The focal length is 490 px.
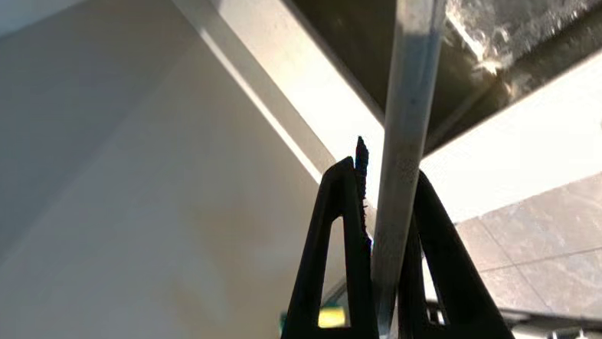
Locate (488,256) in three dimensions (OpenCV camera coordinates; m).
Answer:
(0.739, 0.342, 1.876)

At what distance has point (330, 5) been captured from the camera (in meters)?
0.696

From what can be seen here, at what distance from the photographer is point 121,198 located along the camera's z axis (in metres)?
0.727

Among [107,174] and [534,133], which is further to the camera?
[107,174]

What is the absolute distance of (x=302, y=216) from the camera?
0.791 metres

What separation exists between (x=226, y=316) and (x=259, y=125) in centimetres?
30.4

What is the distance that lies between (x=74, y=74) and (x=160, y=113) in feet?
0.436

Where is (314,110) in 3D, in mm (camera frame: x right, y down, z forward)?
(23, -96, 806)

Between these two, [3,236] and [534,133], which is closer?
[534,133]

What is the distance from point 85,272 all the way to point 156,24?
0.394 meters

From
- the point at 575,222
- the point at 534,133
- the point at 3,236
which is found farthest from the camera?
the point at 575,222

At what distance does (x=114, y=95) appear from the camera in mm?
757

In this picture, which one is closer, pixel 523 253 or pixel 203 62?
pixel 203 62

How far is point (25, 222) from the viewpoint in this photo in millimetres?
682

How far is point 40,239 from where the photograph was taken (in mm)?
682

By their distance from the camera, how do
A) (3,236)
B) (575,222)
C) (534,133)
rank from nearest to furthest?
(534,133) < (3,236) < (575,222)

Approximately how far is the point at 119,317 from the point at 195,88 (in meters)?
0.361

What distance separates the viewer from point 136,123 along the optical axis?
2.485 ft

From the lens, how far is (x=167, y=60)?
31.08 inches

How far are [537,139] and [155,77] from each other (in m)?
0.557

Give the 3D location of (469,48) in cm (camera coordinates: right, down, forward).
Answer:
(24.5, -17.5, 70.6)

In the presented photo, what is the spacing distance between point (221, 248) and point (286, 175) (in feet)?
0.514

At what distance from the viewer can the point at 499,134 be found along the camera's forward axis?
0.556 m
